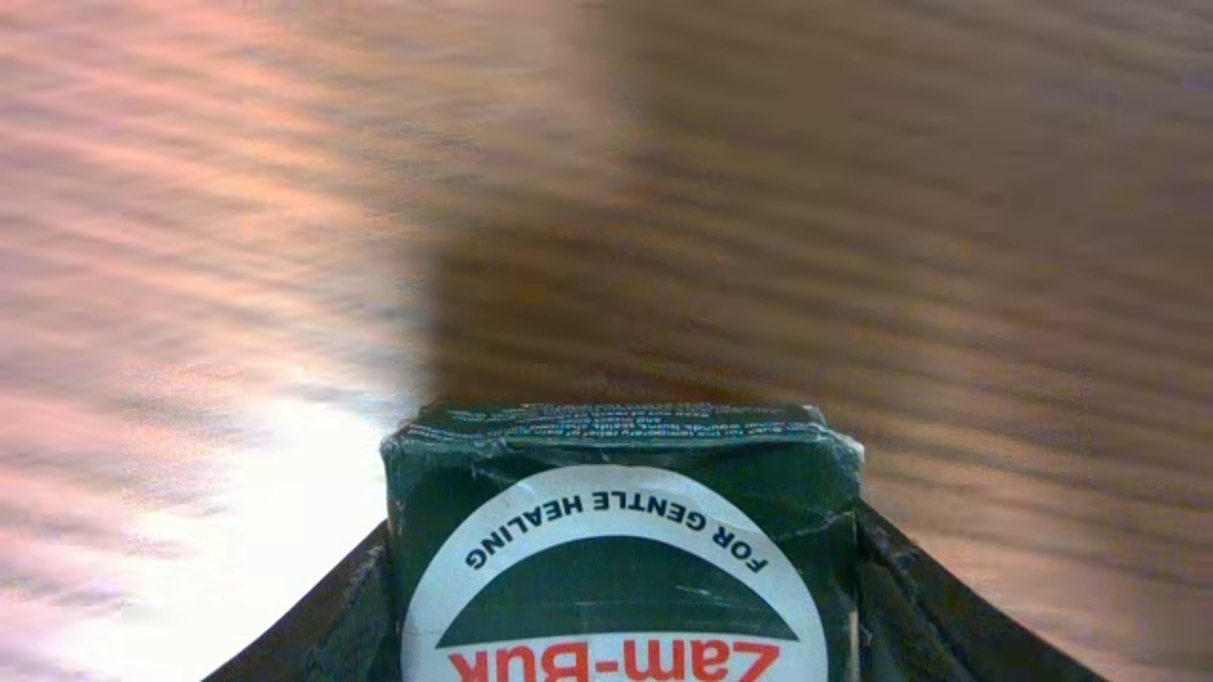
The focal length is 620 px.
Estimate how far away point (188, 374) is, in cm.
9.9
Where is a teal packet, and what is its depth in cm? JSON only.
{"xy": [620, 537], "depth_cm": 7.2}
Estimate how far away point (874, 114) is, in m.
0.105
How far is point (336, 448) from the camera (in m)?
0.102
